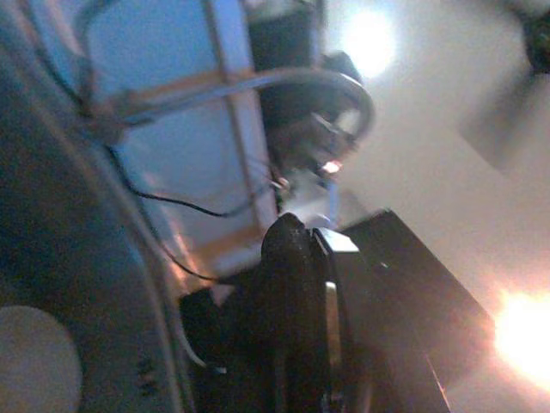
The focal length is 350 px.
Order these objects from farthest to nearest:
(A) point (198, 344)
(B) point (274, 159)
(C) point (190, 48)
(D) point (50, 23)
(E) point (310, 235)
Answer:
(B) point (274, 159)
(A) point (198, 344)
(C) point (190, 48)
(D) point (50, 23)
(E) point (310, 235)

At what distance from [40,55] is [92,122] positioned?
0.08 metres

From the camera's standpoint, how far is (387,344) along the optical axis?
0.201 feet

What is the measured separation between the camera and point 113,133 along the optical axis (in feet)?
1.33

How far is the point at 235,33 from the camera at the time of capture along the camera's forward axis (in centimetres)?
43.4

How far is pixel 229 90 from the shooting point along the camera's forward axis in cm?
44.5

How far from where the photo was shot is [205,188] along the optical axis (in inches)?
24.49

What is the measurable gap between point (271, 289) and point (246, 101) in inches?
18.55

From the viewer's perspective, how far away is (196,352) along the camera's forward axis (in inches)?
20.58

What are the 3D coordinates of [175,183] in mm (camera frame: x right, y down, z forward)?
(-167, -39, 594)

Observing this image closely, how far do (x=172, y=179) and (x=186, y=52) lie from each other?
0.22 metres

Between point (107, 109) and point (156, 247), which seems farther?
point (156, 247)

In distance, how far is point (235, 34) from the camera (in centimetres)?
43.6

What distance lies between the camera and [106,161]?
1.529 ft

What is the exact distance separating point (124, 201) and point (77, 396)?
0.25 m

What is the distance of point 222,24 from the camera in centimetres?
42.6

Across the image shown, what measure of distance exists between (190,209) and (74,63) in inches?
12.22

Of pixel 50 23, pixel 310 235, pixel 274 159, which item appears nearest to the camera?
pixel 310 235

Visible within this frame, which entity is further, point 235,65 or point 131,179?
point 131,179

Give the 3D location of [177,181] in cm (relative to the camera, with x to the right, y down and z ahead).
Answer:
(-16.3, -4.2, 59.2)

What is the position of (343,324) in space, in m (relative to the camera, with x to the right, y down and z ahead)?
(0.013, 0.022, 0.064)

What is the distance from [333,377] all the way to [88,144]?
441 millimetres

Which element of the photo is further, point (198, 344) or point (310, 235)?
point (198, 344)
